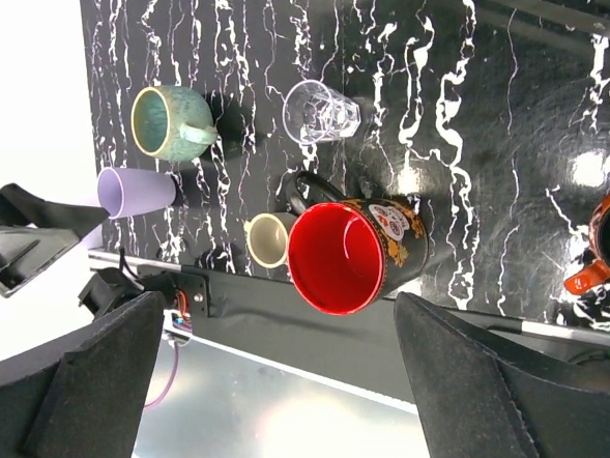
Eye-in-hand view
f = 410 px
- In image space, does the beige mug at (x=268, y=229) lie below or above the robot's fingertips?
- Above
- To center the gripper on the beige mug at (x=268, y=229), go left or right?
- Left
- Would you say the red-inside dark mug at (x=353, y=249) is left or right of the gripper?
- Right
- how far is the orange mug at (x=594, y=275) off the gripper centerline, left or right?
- Right: 232 mm
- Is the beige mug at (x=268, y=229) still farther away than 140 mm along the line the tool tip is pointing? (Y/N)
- Y
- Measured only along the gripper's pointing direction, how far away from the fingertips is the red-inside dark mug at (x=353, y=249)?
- 199 mm
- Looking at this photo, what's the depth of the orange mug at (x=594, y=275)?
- 296 mm
